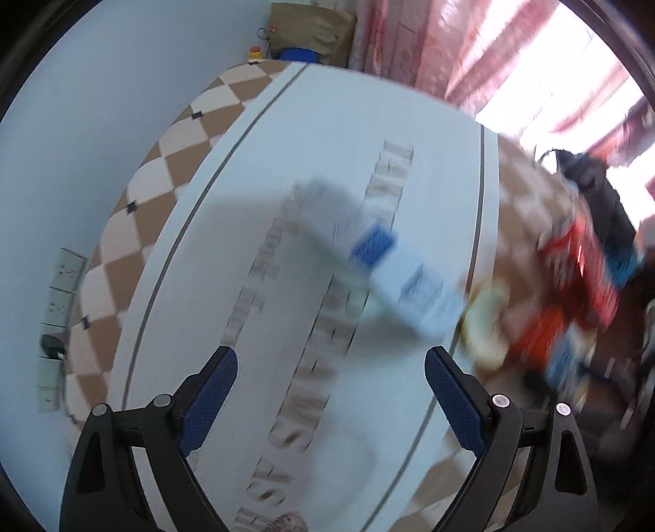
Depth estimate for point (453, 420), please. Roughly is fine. roughly 7 cm
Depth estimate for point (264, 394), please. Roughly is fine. roughly 13 cm
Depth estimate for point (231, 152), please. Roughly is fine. roughly 17 cm
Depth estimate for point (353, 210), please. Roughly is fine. roughly 14 cm
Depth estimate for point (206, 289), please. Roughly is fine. roughly 15 cm
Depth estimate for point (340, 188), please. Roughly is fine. roughly 17 cm
